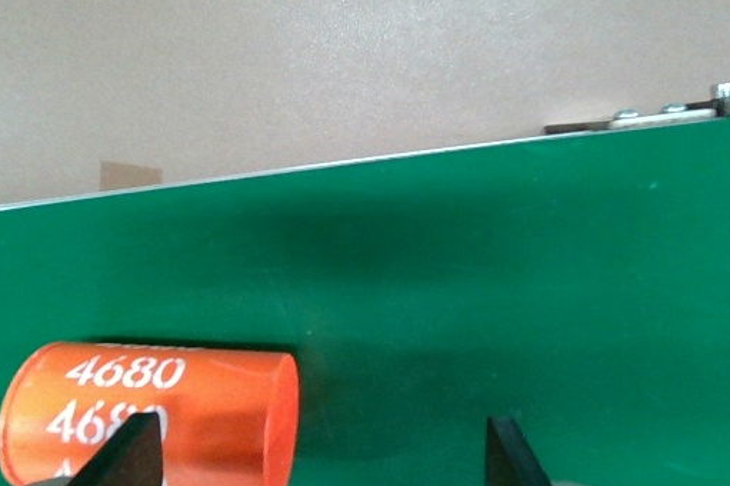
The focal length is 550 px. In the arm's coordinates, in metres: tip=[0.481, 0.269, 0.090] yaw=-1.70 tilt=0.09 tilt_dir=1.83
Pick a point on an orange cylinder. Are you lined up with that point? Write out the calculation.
Orange cylinder: pixel (222, 428)
Going straight down, the gripper lands at: (338, 392)
Gap right in the image ≈ -0.031 m
Gap up in the image ≈ 0.003 m
Image right, in the arm's axes = (cos(yaw), sin(yaw)) = (cos(-1.70), sin(-1.70)) = (-0.129, -0.992)
Image up, in the arm's axes = (-sin(yaw), cos(yaw)) = (0.992, -0.129)
Move = gap right × image right + gap up × image up = -0.031 × (-0.129, -0.992) + 0.003 × (0.992, -0.129) = (0.007, 0.030) m
New position = tip + move = (0.481, 0.269) + (0.007, 0.030) = (0.488, 0.299) m
Distance to move = √(0.007² + 0.030²) = 0.031 m
Lined up (within 0.02 m)? 0.031 ≥ 0.02, so no
